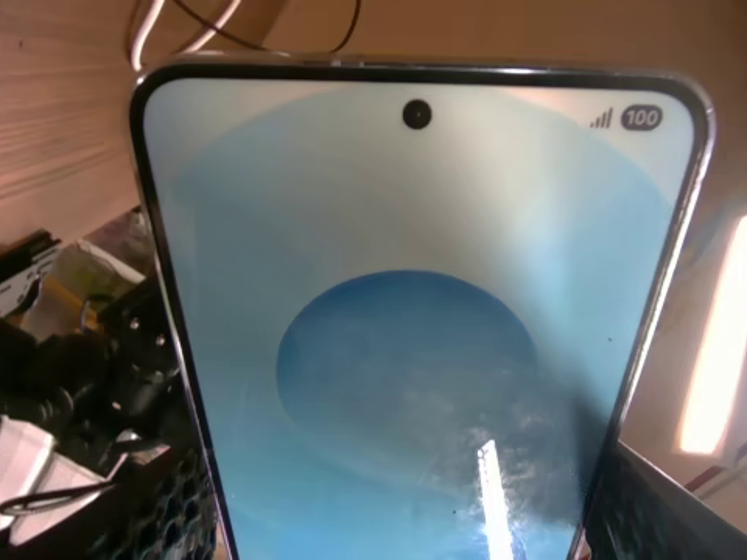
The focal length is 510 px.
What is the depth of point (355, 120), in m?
0.06
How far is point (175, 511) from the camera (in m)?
0.07
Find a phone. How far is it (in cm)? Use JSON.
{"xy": [419, 215], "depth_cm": 6.5}
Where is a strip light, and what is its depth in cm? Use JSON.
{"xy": [708, 405], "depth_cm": 175.2}
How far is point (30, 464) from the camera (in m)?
0.49
